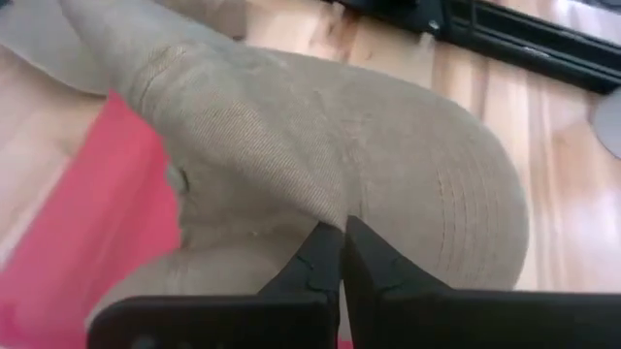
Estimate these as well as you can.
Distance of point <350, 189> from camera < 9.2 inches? Yes.
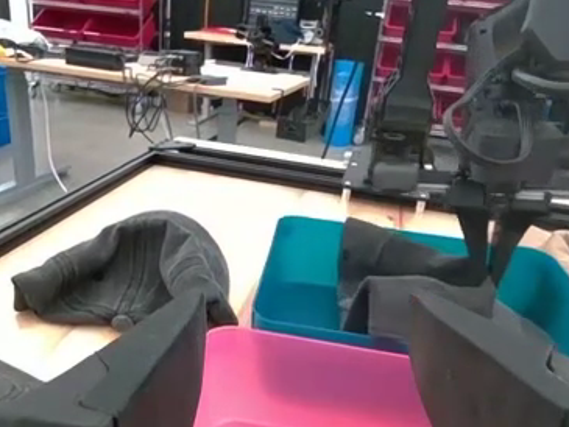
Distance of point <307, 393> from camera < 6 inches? No.
